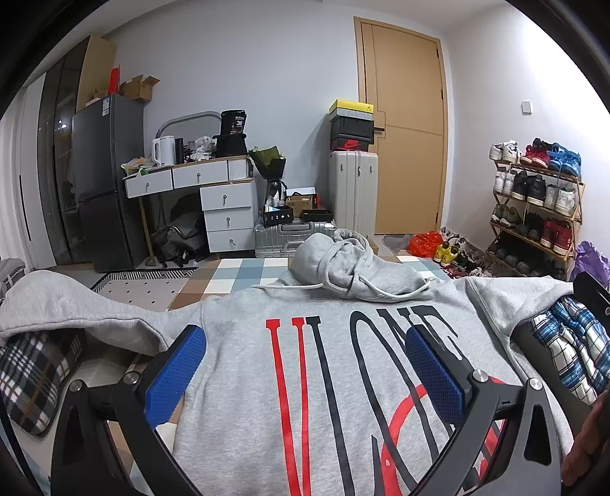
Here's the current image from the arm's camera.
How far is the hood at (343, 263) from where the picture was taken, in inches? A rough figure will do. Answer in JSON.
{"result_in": 19}

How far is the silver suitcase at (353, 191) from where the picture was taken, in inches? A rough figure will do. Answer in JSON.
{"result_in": 55}

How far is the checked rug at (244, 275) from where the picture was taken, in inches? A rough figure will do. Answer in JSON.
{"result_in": 22}

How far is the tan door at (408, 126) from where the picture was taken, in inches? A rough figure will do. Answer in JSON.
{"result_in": 64}

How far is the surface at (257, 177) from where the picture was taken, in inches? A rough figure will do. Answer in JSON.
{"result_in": 64}

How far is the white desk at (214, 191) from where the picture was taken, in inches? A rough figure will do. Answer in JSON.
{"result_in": 52}

